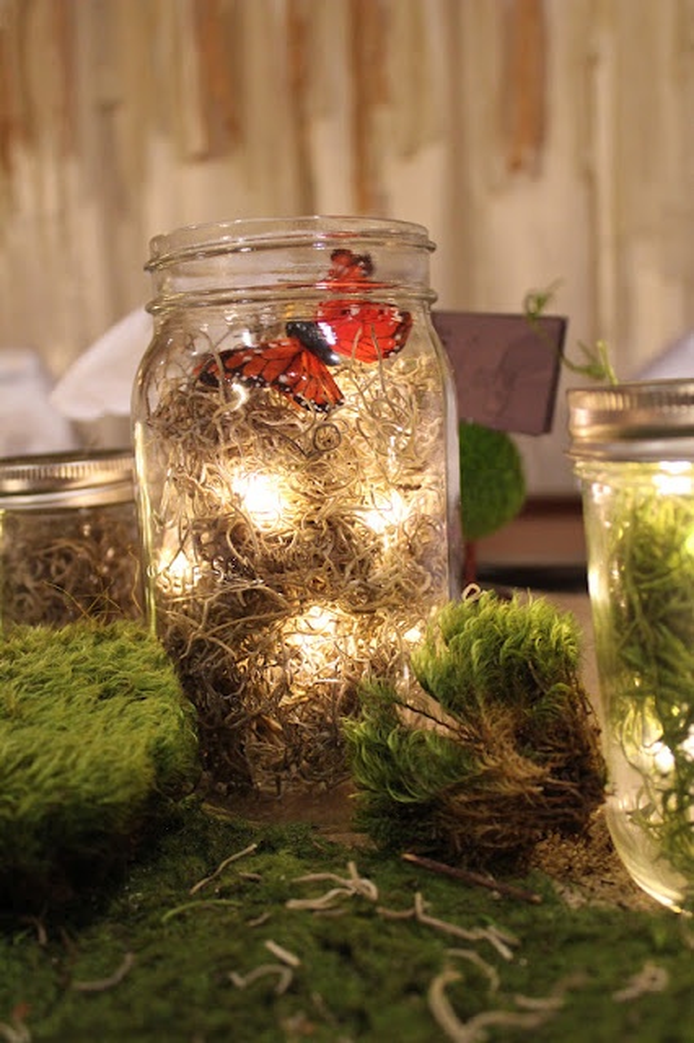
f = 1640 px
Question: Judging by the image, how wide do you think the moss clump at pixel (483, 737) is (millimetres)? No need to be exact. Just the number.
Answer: 72

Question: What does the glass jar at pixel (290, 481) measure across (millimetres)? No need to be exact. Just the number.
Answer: 92

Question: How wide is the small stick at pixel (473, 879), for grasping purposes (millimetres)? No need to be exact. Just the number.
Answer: 3

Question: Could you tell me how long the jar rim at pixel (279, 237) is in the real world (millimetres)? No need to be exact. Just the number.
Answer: 80

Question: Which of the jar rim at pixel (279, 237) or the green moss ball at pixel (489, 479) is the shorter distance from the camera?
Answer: jar rim

